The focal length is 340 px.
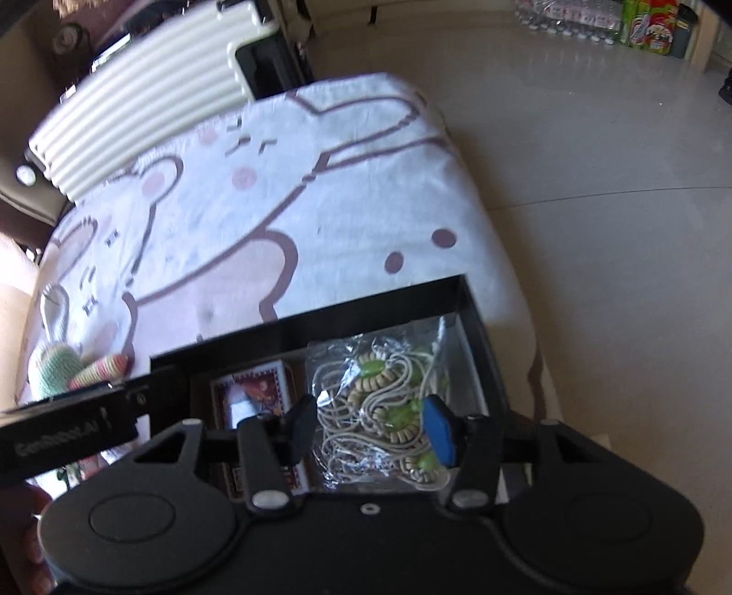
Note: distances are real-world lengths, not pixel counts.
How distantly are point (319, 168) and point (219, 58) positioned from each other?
9.39 inches

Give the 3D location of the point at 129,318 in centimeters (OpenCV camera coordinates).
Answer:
(-24.5, -0.1, 27.9)

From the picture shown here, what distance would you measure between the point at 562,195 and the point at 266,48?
459 millimetres

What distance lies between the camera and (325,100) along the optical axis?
0.338 meters

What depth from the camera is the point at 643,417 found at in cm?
29.9

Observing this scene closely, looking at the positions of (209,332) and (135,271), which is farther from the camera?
(135,271)

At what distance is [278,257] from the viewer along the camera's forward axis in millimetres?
262

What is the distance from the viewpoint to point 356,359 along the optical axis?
7.56 inches

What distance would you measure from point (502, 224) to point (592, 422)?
27.3 centimetres

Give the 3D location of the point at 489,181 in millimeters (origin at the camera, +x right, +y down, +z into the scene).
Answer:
(168, -202, 451)

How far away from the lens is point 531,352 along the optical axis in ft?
0.710

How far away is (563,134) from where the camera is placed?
1.535 feet

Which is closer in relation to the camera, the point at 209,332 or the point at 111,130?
the point at 209,332

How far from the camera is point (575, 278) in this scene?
37.4cm

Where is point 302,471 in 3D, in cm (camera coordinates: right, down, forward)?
(-4.2, 8.8, 18.3)

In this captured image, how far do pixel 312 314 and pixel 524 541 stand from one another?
15.5 centimetres

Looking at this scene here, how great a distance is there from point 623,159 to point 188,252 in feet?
2.176

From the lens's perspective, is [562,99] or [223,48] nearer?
[223,48]

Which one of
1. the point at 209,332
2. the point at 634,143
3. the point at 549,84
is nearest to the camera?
the point at 209,332

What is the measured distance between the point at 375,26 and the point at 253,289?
1029mm

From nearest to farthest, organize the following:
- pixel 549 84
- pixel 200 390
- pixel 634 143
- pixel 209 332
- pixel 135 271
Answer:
1. pixel 200 390
2. pixel 209 332
3. pixel 135 271
4. pixel 634 143
5. pixel 549 84

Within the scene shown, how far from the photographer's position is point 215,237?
288 mm

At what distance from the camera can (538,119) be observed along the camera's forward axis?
0.491 m
